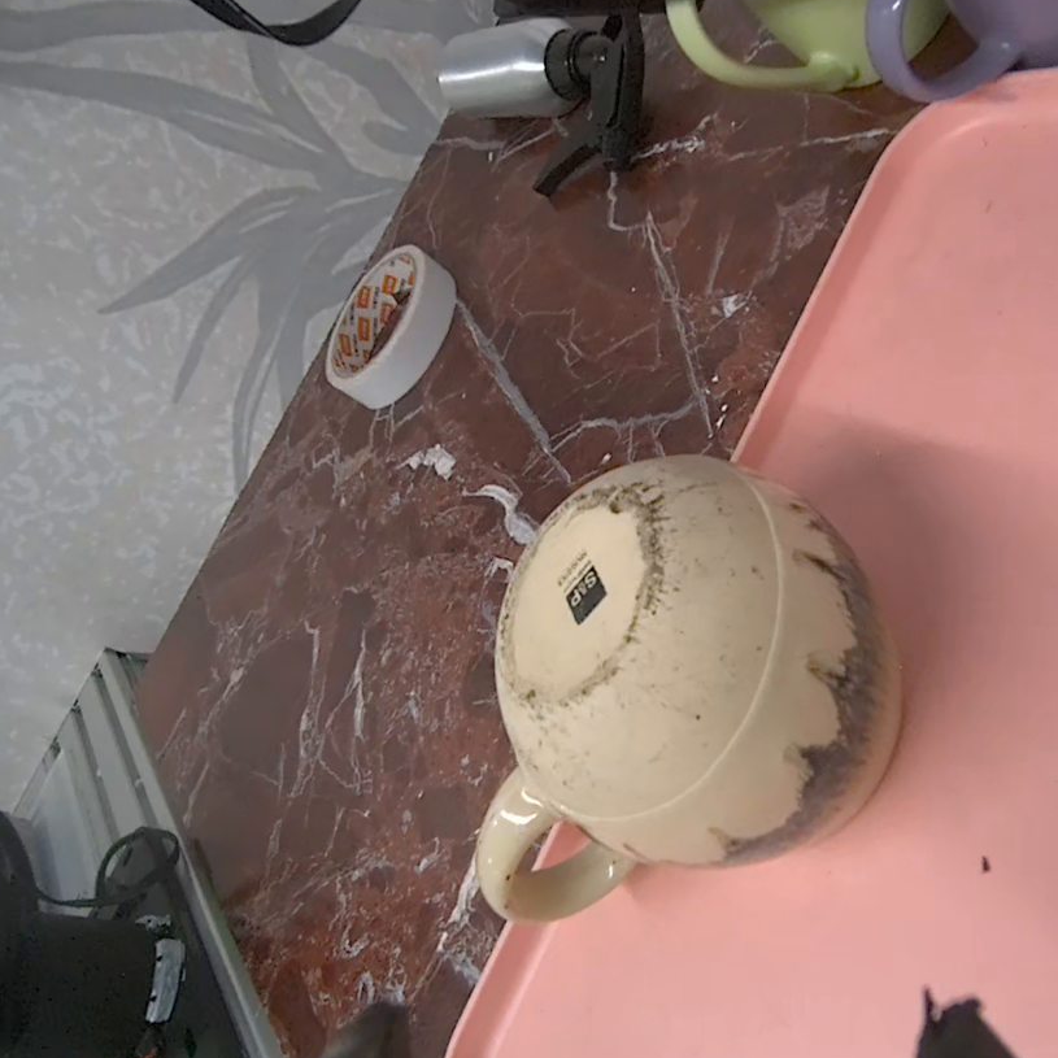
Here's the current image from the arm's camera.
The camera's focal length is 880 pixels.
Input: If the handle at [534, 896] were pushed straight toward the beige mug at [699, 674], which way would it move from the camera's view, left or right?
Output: right
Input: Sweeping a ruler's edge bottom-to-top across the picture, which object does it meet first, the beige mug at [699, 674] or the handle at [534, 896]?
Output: the handle
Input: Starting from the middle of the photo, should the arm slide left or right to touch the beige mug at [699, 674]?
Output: right
